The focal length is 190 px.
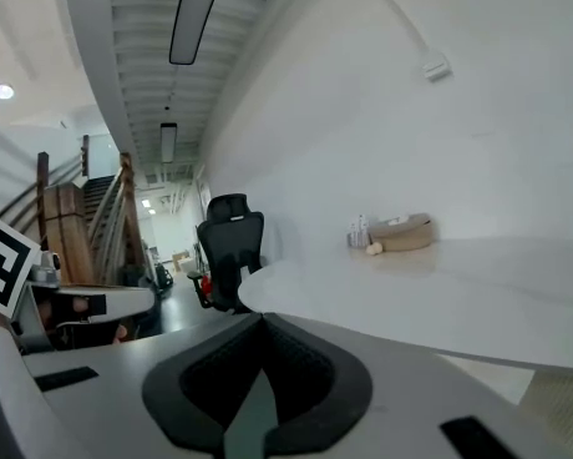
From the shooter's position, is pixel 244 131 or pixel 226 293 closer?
pixel 226 293

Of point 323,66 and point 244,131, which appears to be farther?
point 244,131

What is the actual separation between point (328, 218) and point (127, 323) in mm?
1938

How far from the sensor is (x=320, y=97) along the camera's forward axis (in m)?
0.825

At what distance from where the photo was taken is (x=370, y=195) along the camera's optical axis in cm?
76.3

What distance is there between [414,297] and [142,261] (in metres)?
3.046

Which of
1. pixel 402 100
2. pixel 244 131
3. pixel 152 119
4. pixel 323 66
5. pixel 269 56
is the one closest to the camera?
pixel 402 100

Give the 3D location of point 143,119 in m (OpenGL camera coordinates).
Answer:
(-1.829, 1.424, -1.802)

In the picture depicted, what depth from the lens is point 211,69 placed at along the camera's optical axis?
1.437 meters

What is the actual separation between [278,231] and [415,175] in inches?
39.31

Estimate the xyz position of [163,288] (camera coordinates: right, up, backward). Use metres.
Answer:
(-2.370, -1.195, -3.170)

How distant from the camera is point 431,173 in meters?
0.550

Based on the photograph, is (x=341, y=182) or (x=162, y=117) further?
(x=162, y=117)

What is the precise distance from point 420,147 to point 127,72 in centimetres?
227.9

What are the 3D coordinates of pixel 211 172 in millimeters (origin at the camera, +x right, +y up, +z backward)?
(-1123, 848, -2597)

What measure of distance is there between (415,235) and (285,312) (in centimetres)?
47.3

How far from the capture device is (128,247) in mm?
2186

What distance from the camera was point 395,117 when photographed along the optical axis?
0.590m

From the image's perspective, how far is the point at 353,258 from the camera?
0.631 meters

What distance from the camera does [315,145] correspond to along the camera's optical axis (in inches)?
36.87

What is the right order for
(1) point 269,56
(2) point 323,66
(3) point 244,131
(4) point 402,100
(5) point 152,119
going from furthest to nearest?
1. (5) point 152,119
2. (3) point 244,131
3. (1) point 269,56
4. (2) point 323,66
5. (4) point 402,100

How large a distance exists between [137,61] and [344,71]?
1756 mm

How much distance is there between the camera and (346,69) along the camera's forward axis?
665 mm
